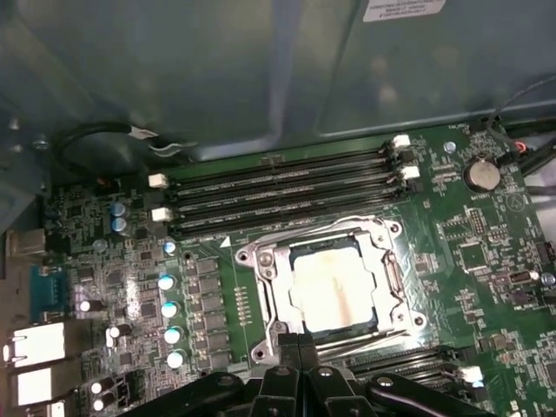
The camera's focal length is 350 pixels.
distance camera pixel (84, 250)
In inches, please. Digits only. 7.9
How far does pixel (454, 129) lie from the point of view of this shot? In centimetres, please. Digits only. 23.2
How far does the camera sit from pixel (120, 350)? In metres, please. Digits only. 0.189
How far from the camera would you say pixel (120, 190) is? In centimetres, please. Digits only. 21.0
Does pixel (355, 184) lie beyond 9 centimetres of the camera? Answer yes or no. yes
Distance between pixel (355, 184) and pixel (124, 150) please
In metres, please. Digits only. 0.136
